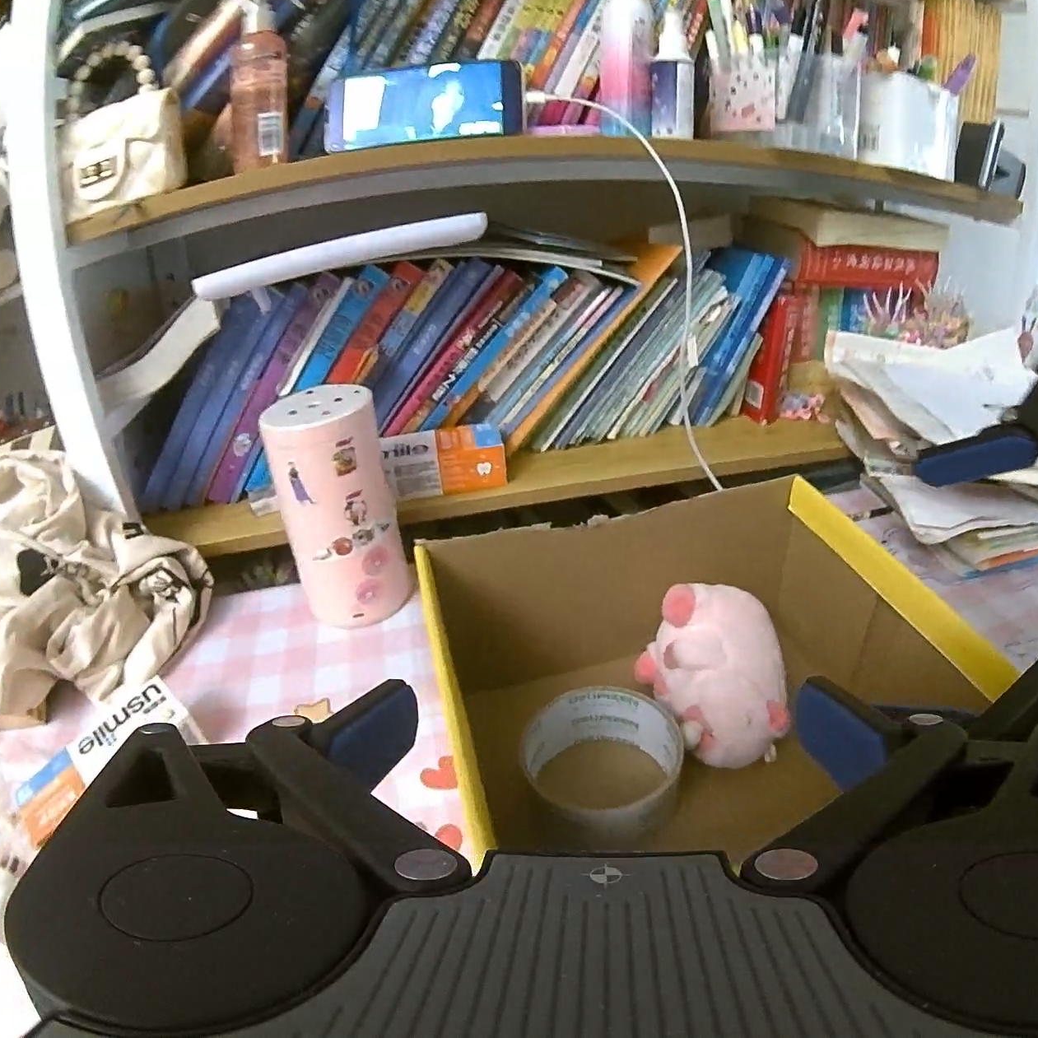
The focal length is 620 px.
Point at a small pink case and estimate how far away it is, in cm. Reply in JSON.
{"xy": [320, 434], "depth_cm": 35.6}
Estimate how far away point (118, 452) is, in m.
0.40
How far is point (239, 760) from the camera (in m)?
0.08
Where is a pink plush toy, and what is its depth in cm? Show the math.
Position in the image: (714, 664)
Opposite edges: (701, 584), (719, 766)
Span in the image = √((719 - 701)² + (766 - 584)²) = 183 px
True span ≈ 10.1 cm
Distance from the camera = focal length · true span / span in the image = 620 · 10.1 / 183 = 34.2 cm
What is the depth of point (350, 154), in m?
0.34
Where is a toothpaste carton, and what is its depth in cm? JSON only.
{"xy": [119, 713], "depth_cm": 29.4}
